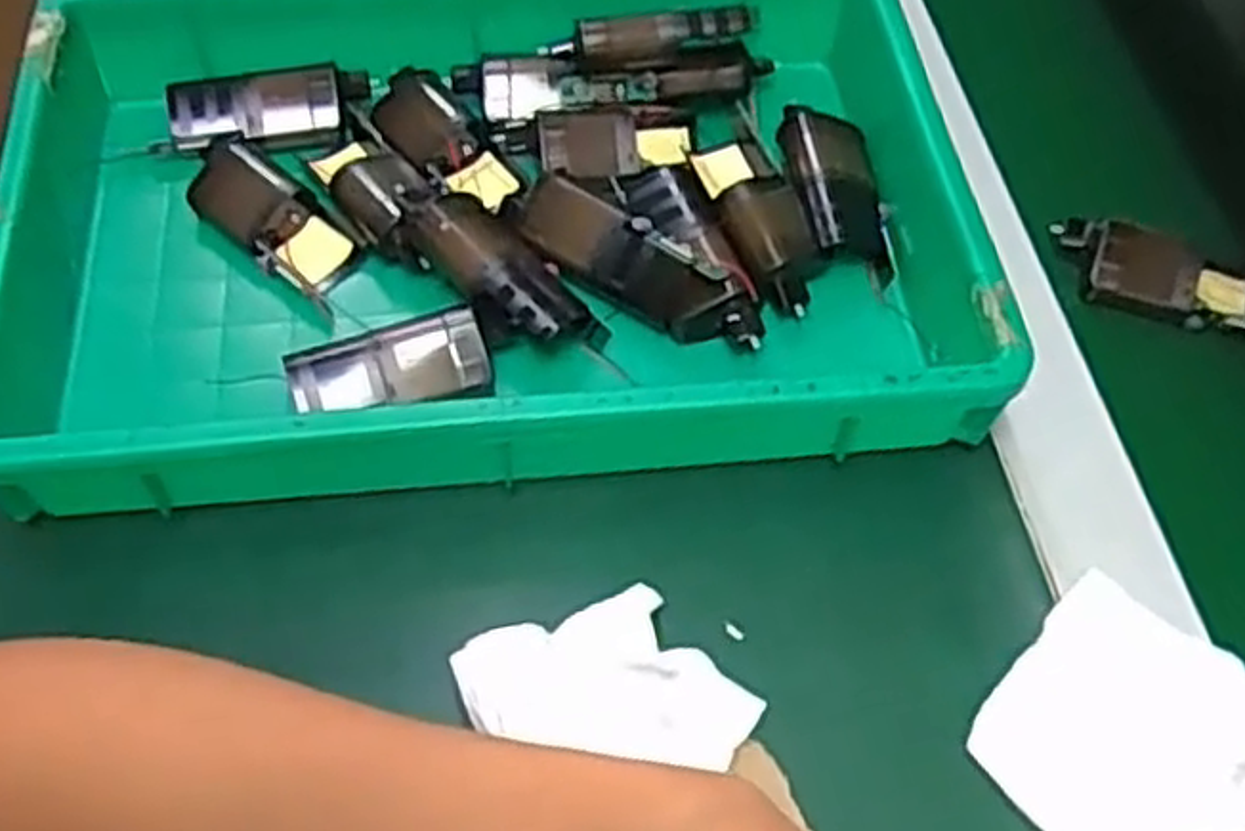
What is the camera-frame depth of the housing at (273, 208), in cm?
53.0
